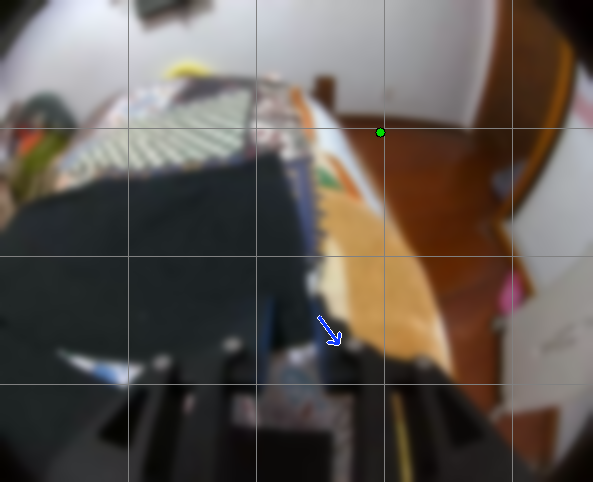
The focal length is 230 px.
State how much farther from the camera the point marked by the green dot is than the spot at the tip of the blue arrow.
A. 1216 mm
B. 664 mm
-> A
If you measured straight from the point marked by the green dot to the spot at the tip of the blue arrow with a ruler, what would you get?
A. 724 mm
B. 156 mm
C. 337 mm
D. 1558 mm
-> D
